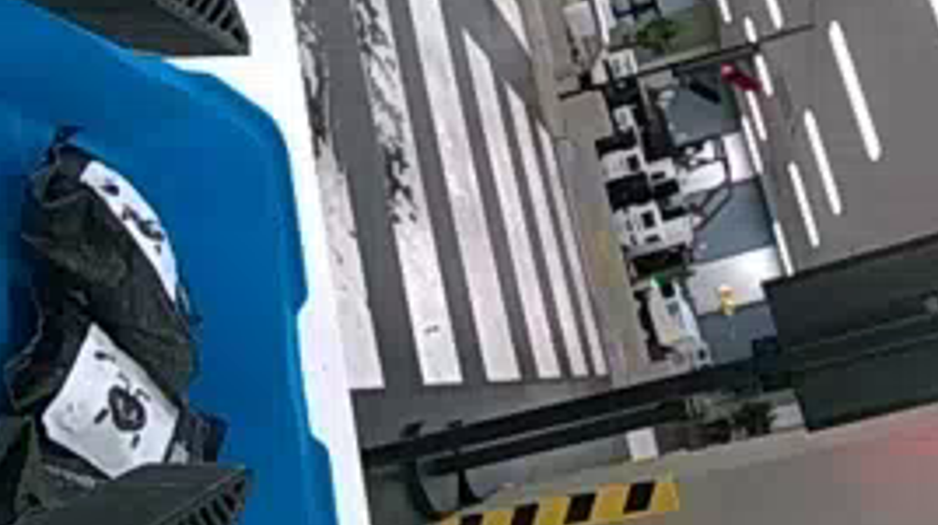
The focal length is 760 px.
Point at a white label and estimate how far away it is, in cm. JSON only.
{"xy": [110, 414], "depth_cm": 33.2}
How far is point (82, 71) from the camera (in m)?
0.370
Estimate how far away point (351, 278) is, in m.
2.407
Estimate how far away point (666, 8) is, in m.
7.853
